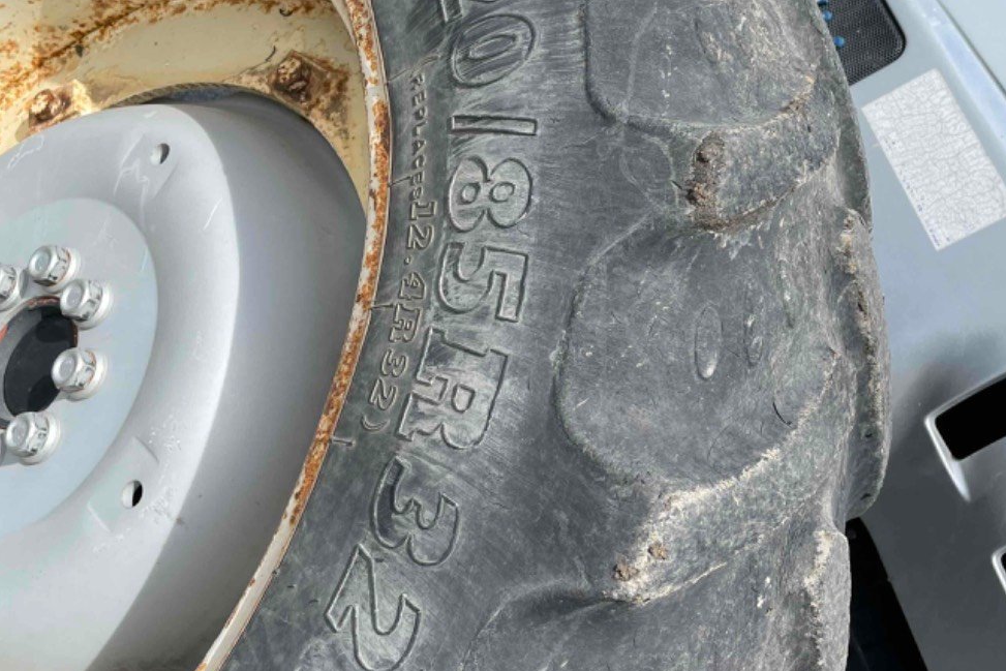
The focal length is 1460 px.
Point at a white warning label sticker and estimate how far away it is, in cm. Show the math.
Location: (939, 159)
Endpoints: (897, 86), (978, 230)
Size in the image = sqrt((978 - 897)**2 + (230 - 86)**2) = 165 px
True size ~ 14.8 cm
Distance from the camera = focal length * true size / size in the image = 1460 * 14.8 / 165 = 131.0 cm
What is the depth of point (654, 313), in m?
0.809
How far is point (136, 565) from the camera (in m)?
0.919
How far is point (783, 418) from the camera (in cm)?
85.5
